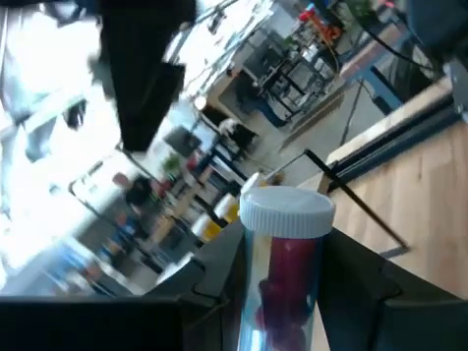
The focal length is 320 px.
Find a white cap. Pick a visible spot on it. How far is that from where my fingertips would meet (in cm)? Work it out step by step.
Where the fingertips would meet: pixel (283, 235), depth ≈ 11.0 cm
White cap: pixel (285, 211), depth ≈ 8.0 cm
Forward = object depth − fingertip depth = 8.0 − 11.0 = -3.0 cm
Right of the fingertips ≈ -0.2 cm
Down from the fingertips ≈ -1.1 cm
Straight-line distance = √(forward² + right² + down²) = √((-3.0)² + (-0.2)² + (-1.1)²) = 3.2 cm
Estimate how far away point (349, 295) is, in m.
0.072
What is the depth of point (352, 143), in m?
0.767
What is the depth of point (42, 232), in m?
3.849
